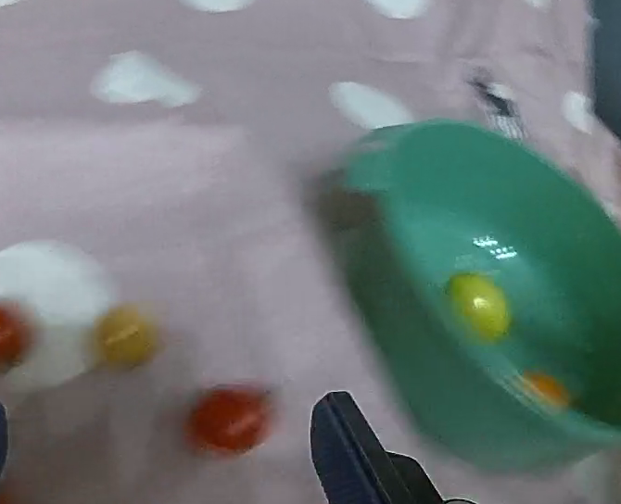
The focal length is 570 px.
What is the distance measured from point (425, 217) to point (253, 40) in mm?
224

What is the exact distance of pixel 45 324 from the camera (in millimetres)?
221

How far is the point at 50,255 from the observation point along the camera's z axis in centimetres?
24.2

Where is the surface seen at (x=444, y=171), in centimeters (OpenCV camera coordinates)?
(8.4, -4.8, 34.5)

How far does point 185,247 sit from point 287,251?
0.160 feet

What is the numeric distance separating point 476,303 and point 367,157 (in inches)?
4.06

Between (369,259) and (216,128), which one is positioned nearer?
(369,259)

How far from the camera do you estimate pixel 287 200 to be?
0.952ft

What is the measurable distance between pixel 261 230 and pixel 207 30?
9.79 inches

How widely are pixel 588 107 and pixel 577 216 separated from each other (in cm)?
41.9

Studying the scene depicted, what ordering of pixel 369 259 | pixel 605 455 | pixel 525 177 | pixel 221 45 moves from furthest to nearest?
pixel 221 45, pixel 525 177, pixel 605 455, pixel 369 259

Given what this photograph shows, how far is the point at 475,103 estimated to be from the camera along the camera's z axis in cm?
56.1

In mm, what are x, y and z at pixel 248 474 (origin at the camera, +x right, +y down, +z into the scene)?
(-21, 87, 212)

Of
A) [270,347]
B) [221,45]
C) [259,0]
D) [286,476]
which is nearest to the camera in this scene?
[286,476]

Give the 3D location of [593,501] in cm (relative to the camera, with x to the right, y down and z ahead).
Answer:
(17.2, 13.8, 28.0)

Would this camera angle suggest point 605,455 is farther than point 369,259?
Yes

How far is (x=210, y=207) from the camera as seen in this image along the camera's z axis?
284 mm

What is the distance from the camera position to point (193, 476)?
20.5 cm

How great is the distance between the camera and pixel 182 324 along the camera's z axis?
9.62 inches

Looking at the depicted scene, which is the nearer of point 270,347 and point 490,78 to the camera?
point 270,347

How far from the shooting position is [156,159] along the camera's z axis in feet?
0.936

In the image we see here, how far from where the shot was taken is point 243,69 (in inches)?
16.76

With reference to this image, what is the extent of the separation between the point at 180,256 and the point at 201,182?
0.152 ft
